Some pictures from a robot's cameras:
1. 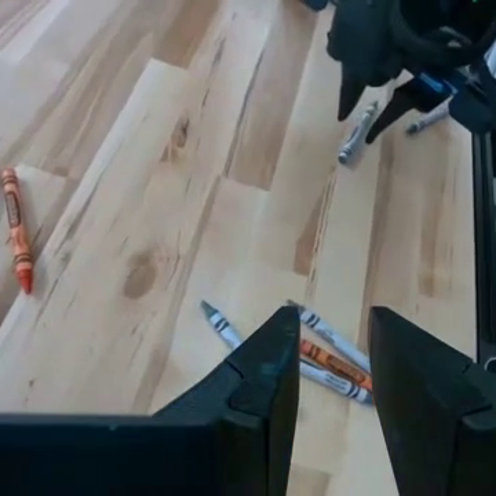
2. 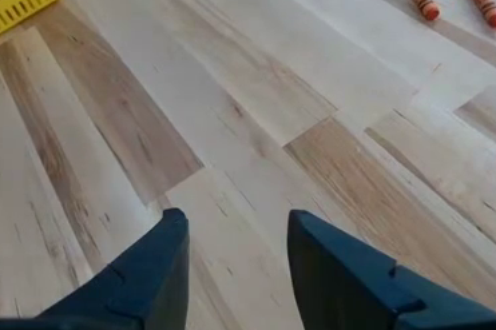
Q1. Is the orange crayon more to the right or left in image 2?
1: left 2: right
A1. 2

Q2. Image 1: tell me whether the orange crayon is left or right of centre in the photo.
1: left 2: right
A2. 1

